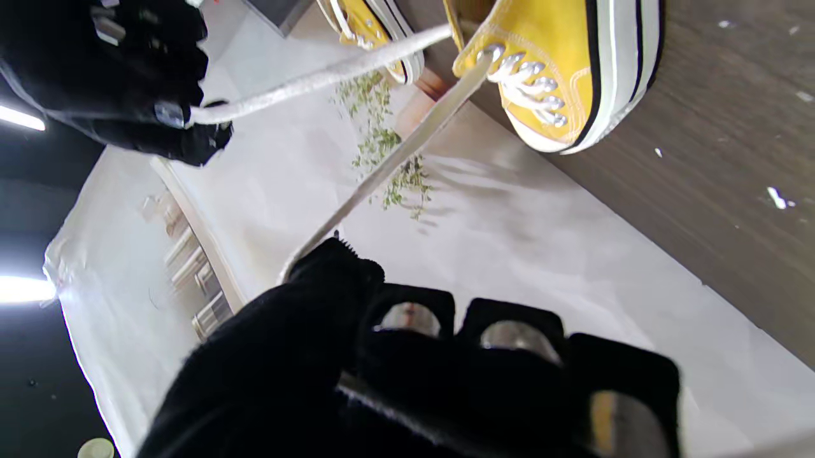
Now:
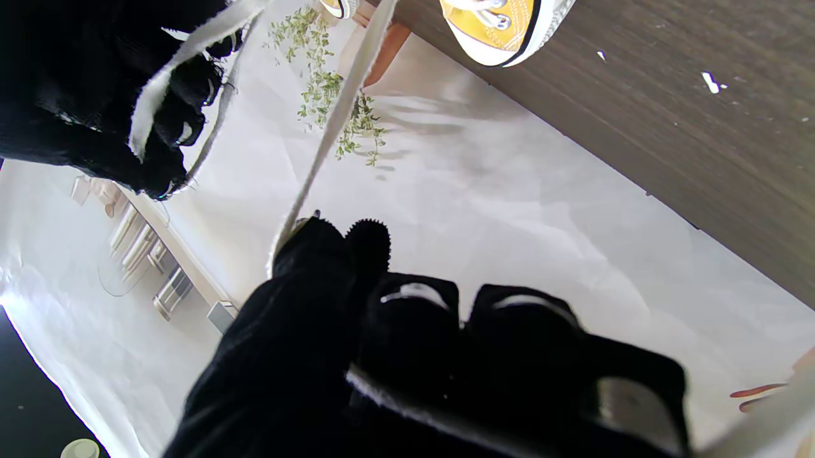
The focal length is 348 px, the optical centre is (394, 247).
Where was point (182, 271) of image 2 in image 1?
[223, 295]
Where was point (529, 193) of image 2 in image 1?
[573, 266]
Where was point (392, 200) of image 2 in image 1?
[431, 254]
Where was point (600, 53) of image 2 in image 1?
[657, 150]
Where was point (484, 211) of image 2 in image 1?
[524, 278]
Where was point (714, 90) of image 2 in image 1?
[780, 205]
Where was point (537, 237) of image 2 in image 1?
[578, 312]
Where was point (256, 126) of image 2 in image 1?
[312, 170]
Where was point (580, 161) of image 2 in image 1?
[630, 240]
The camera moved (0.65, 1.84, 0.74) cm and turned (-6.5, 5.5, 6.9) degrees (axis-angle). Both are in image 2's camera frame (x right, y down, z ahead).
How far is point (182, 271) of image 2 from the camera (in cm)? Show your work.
Same point in image 1: (223, 295)
Lens distortion: small
With the camera's turn undone = (223, 295) rotated by (6.5, -5.5, -6.9) degrees = (187, 280)
Parallax in y = 280 - 271 = 9 px, too small to triangulate
Estimated depth ≈ 68.7 cm
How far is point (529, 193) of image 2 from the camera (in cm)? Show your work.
Same point in image 1: (573, 266)
Lens distortion: small
With the camera's turn undone = (573, 266) rotated by (6.5, -5.5, -6.9) degrees = (532, 208)
Parallax in y = 208 - 193 = 15 px
Pixels from centre = 208 - 247 = -39 px
Depth = (focal length * move down - pixels from centre * move ahead) / parallax = (348 * 1.84 - (-39) * 0.74) / 15 = (640.32 - (-28.86)) / 15 = 669.18 / 15 = 44.6 cm
